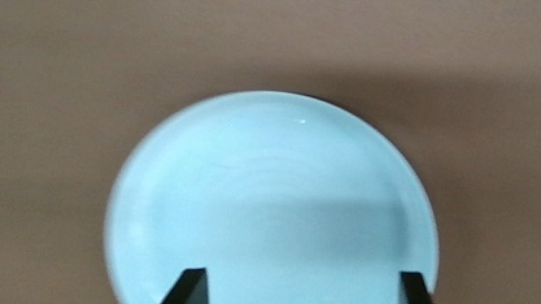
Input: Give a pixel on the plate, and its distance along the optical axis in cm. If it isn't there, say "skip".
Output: column 271, row 229, 30 cm
